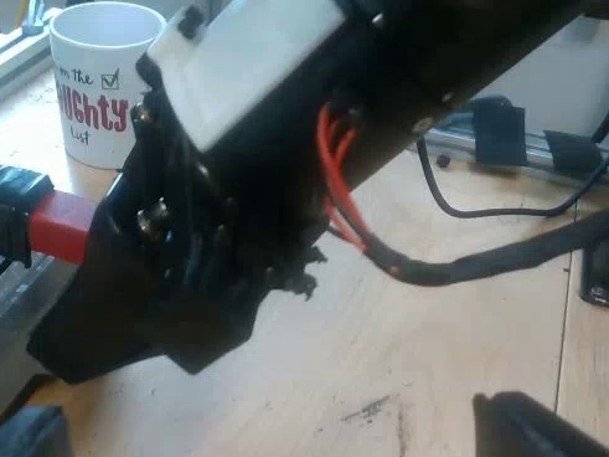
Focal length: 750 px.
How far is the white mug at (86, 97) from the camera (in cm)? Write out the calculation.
Real size ≈ 11.8 cm
Endpoints: (70, 158), (114, 1)
Size in the image = sqrt((114 - 70)^2 + (158 - 1)^2) = 163 px
Distance from the camera = focal length * real size / size in the image = 750 * 11.8 / 163 = 54.3 cm
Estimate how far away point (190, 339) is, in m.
0.23
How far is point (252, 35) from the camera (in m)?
0.20
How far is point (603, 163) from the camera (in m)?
0.57
